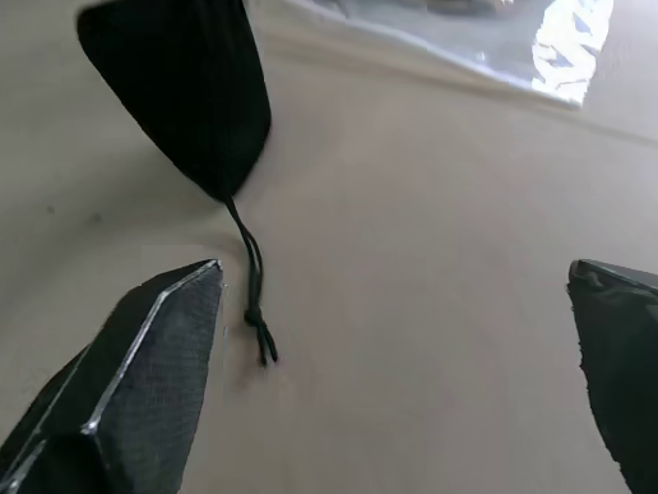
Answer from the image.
What's the extra depth of the surface at (x=538, y=8) beyond the surface at (x=213, y=50) in inches? Answer: 4.3 inches
What's the depth to the surface at (x=203, y=336) in inches? Answer: 3.6 inches
Is the camera more than 6.7 inches away from the surface at (x=631, y=434)? Reply YES or NO. Answer: NO
How much extra distance from the camera does the surface at (x=593, y=12) have compared with the surface at (x=28, y=420) in inches? Answer: 10.8 inches
distance camera the surface at (x=316, y=36)
I need it in inches. Answer: 13.7 inches
